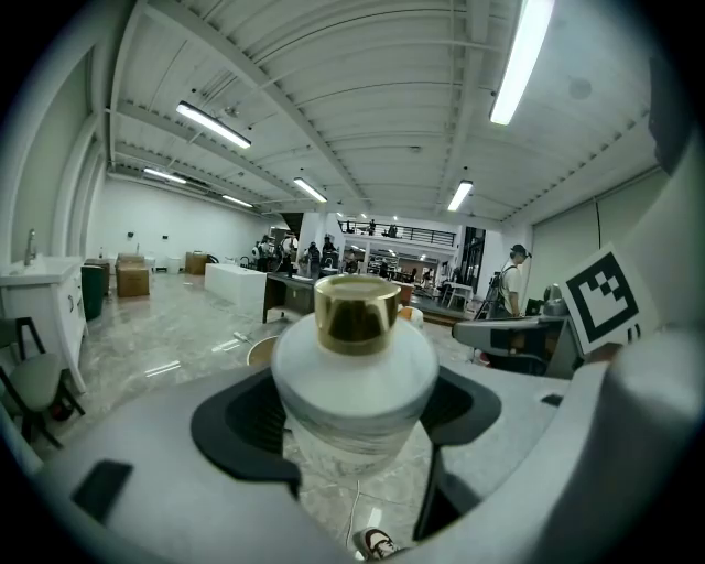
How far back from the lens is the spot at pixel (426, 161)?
around 227.9 cm
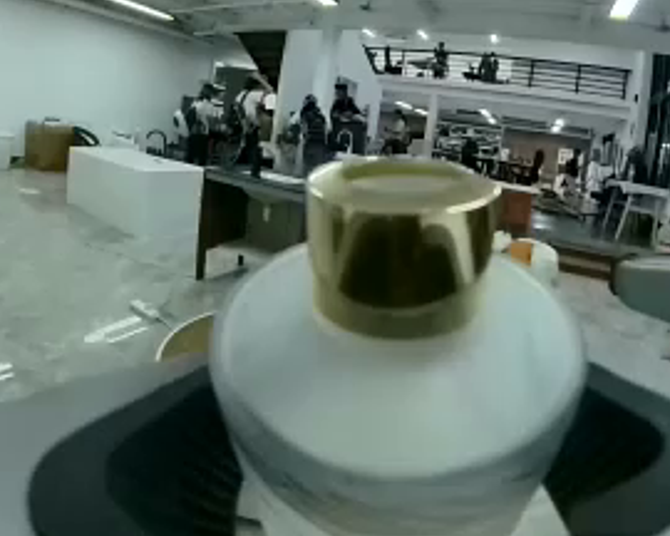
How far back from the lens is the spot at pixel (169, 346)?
around 106.3 cm
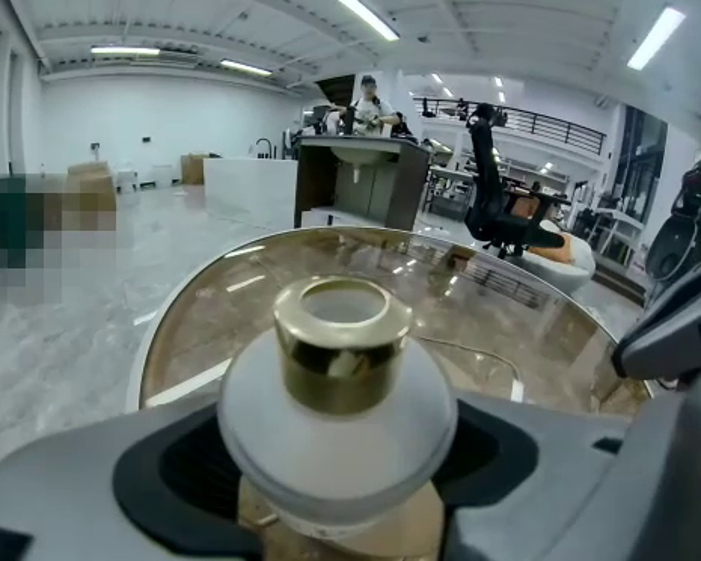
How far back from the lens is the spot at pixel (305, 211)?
around 174.7 cm
